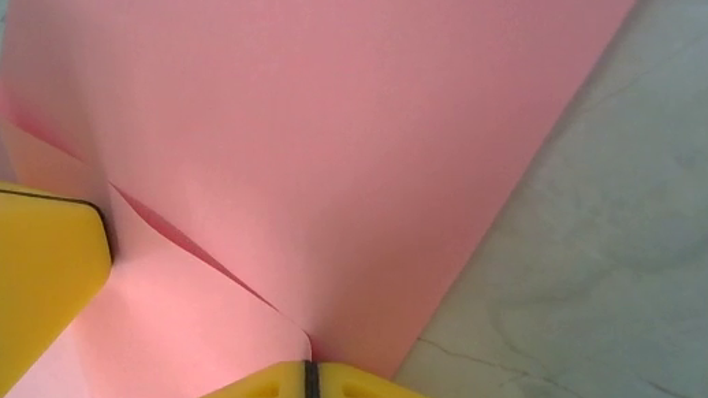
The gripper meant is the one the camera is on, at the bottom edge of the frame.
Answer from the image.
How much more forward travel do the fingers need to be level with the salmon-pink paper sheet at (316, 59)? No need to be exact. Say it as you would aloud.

One centimetre

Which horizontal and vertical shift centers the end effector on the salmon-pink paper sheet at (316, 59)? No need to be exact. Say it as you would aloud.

Right zero centimetres, up five centimetres

